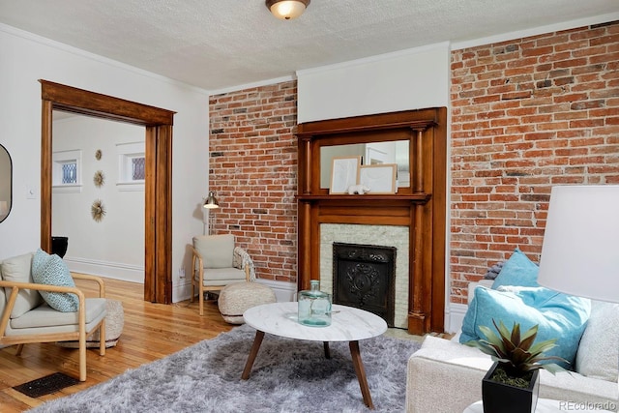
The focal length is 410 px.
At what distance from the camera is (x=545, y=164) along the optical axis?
3.29m

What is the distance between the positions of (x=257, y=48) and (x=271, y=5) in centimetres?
96

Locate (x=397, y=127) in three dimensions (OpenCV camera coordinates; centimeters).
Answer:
(83, -74, 380)

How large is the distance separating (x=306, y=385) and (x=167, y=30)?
2907mm

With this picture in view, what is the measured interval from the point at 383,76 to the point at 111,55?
2640 mm

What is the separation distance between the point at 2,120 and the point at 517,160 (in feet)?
13.8

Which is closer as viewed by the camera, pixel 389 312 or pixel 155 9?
pixel 155 9

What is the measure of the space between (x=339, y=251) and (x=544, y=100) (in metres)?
2.26

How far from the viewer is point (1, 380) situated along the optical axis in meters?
2.63

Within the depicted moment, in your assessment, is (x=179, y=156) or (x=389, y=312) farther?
(x=179, y=156)

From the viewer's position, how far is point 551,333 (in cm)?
148

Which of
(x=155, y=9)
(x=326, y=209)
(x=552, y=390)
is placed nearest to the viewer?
(x=552, y=390)

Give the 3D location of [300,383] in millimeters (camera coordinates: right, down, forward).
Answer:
(-58, 1119, 2572)

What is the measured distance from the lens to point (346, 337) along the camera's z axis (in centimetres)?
234

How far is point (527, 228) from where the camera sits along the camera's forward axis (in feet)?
11.0

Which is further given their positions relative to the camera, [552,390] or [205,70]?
[205,70]

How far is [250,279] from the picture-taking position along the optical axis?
4.50m

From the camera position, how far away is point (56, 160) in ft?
22.7

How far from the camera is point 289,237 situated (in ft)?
15.2

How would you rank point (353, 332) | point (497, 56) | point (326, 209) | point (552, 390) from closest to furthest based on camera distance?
1. point (552, 390)
2. point (353, 332)
3. point (497, 56)
4. point (326, 209)

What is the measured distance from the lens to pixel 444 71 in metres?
3.63

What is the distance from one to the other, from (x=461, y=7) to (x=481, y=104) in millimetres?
924

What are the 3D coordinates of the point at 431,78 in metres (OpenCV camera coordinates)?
(1.11, -1.15, 3.68)
